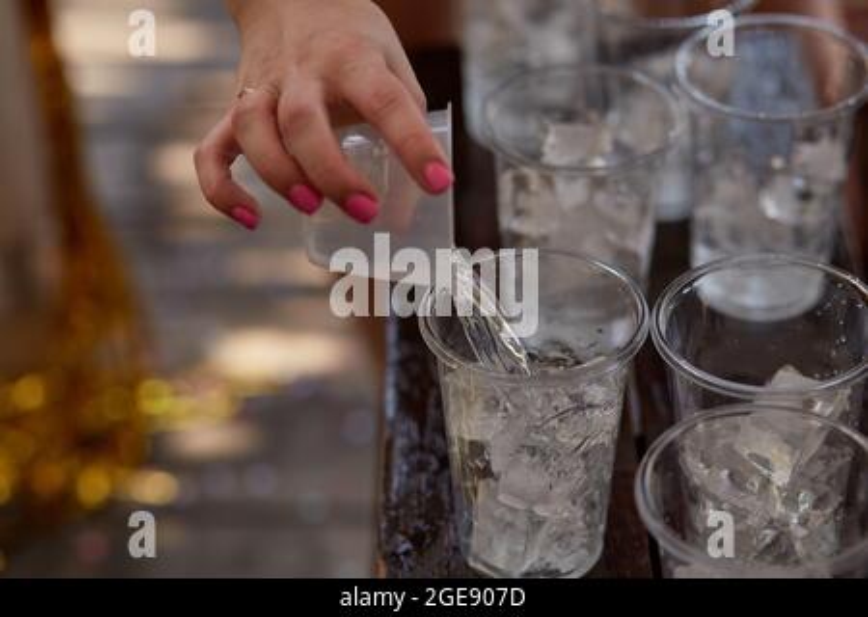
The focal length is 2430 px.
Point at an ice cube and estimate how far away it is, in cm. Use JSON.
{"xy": [784, 432], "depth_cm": 99.8}
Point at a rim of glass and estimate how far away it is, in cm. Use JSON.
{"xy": [560, 375], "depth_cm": 100.3}
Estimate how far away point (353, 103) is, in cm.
100.2
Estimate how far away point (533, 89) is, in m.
1.241
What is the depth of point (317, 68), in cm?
102.2
